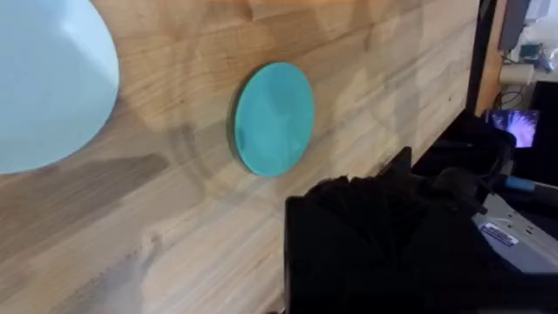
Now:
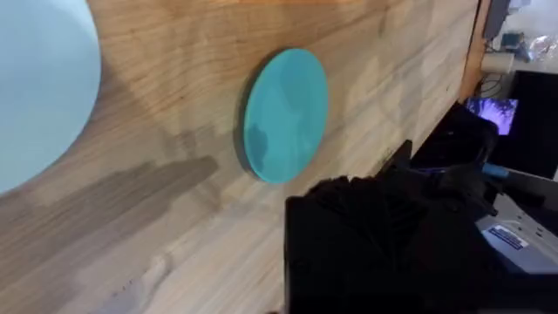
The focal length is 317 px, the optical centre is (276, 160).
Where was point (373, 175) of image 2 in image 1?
[373, 176]
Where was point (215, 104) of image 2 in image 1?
[210, 107]
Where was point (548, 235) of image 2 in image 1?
[540, 234]
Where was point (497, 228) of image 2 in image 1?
[487, 225]
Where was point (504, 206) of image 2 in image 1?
[494, 205]
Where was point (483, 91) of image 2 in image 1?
[503, 102]
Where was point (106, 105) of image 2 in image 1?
[123, 106]
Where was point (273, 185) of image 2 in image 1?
[265, 178]
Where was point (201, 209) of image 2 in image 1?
[200, 194]
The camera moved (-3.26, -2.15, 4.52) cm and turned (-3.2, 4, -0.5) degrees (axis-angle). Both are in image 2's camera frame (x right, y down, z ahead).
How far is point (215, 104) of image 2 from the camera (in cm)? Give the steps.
Match in image 1: (210, 107)
Lens distortion: small
Corrected for the turn = (210, 107) rotated by (3.2, -4, 0.5) degrees = (186, 87)
Parallax in x = 186 - 215 = -29 px
Pixels from centre = 186 - 276 = -90 px
Depth = (focal length * move right - pixels from centre * move ahead) / parallax = (317 * (-3.26) - (-90) * 4.52) / (-29) = (-1033.42 - (-406.8)) / (-29) = -626.62 / (-29) = 21.6 cm
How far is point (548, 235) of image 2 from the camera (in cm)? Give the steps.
Match in image 1: (540, 234)
Lens distortion: small
Corrected for the turn = (540, 234) rotated by (3.2, -4, 0.5) degrees = (501, 214)
Parallax in x = 501 - 548 = -47 px
Pixels from centre = 501 - 276 = 225 px
Depth = (focal length * move right - pixels from centre * move ahead) / parallax = (317 * (-3.26) - 225 * 4.52) / (-47) = (-1033.42 - 1017) / (-47) = -2050.42 / (-47) = 43.6 cm
